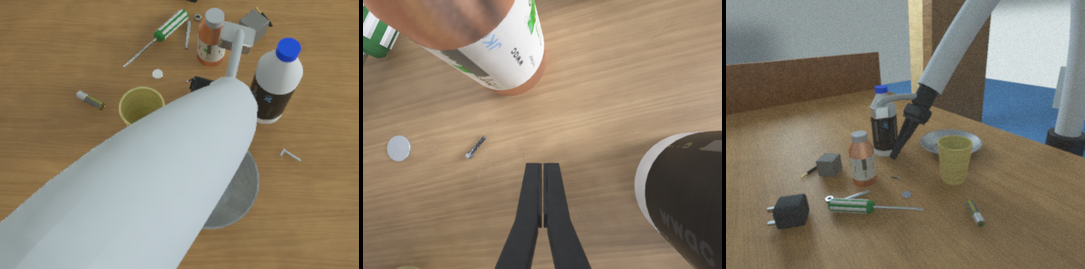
<question>What's the range from the camera to pixel (635, 111)? Use mm. Leave out the unit.</question>
<answer>109</answer>
<question>Which one is closer to the lens, pixel (675, 63) or the coin at (399, 147), in this image?</question>
<answer>pixel (675, 63)</answer>
<question>I'd like the distance from the camera to the bolt at (475, 147). Use mm. Leave out the unit.</question>
<answer>119</answer>
